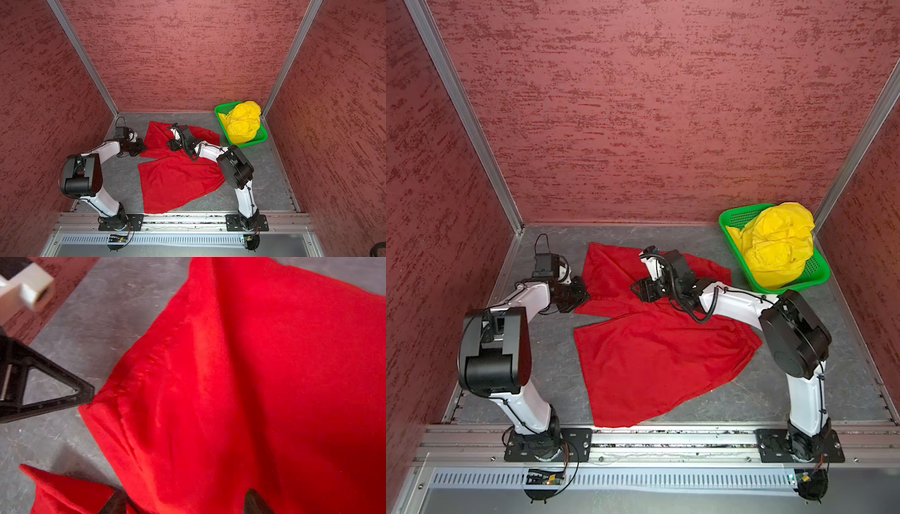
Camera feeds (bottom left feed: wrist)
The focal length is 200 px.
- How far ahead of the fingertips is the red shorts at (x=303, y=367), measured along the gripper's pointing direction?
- 0.107 m
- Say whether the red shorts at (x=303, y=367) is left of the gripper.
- no
